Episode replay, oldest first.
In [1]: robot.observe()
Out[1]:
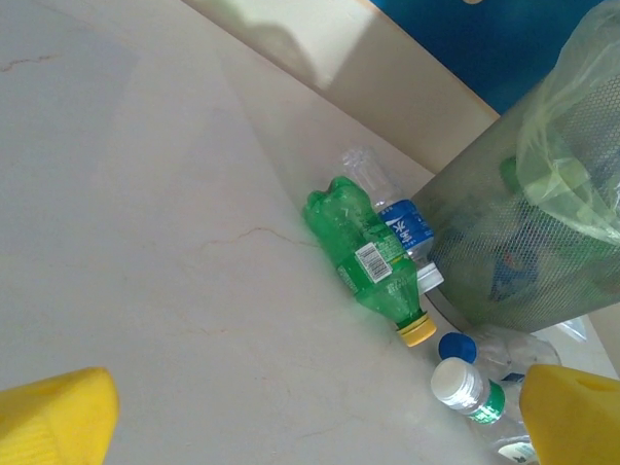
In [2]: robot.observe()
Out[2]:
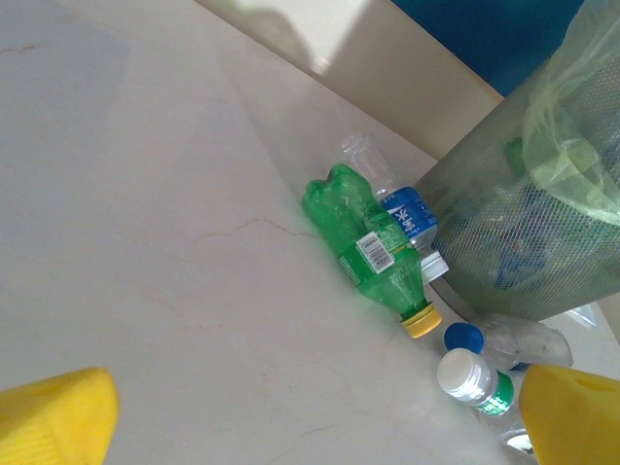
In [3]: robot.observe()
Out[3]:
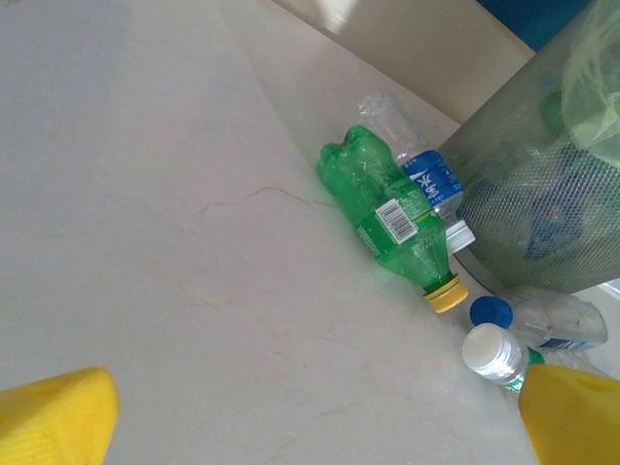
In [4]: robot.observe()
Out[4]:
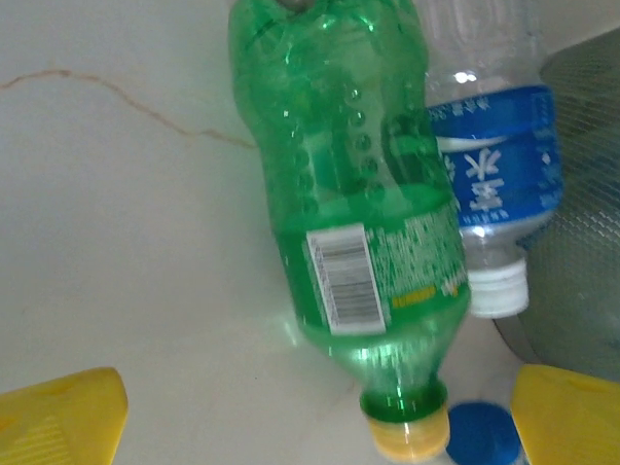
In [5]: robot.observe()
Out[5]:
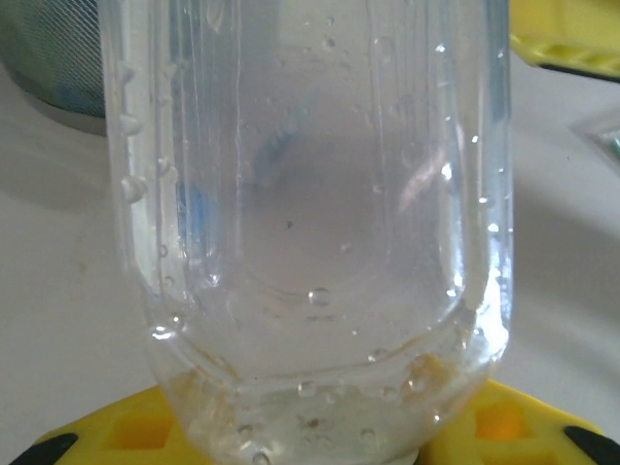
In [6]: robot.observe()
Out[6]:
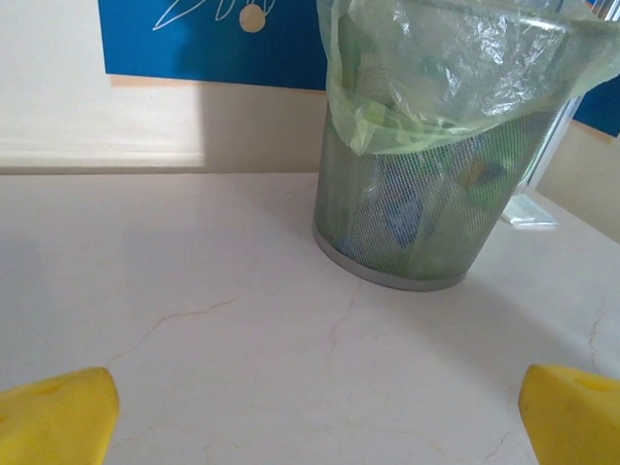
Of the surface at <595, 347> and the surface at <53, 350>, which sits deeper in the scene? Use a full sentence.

When the surface at <595, 347> and the surface at <53, 350> are compared by camera distance, the farther is the surface at <595, 347>.

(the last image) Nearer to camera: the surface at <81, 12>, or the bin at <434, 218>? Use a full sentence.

Checking the surface at <81, 12> against the bin at <434, 218>, the one with less depth is the bin at <434, 218>.

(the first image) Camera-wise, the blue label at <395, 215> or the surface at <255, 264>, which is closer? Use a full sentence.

Looking at the blue label at <395, 215> and the surface at <255, 264>, what sits nearer the lens is the surface at <255, 264>.

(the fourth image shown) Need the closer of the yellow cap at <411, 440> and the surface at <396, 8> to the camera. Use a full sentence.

Of the yellow cap at <411, 440> and the surface at <396, 8>, the lower depth value goes to the surface at <396, 8>.

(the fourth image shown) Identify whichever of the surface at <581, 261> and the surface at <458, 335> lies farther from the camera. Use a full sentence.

Comparing how far the surface at <581, 261> and the surface at <458, 335> are from the camera, the farther is the surface at <458, 335>.

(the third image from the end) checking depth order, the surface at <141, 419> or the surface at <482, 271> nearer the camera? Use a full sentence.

Between the surface at <141, 419> and the surface at <482, 271>, the one closer to the camera is the surface at <141, 419>.

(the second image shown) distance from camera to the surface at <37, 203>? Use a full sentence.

Judging by eye, the surface at <37, 203> is 236 mm from the camera.

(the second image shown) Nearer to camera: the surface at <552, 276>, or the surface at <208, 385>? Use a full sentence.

Of the surface at <552, 276> and the surface at <208, 385>, the lower depth value goes to the surface at <208, 385>.

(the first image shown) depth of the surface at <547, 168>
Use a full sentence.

Relative to the camera, the surface at <547, 168> sits at a depth of 337 mm.

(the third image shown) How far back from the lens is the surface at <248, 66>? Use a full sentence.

The distance from the camera to the surface at <248, 66> comes out to 383 mm.

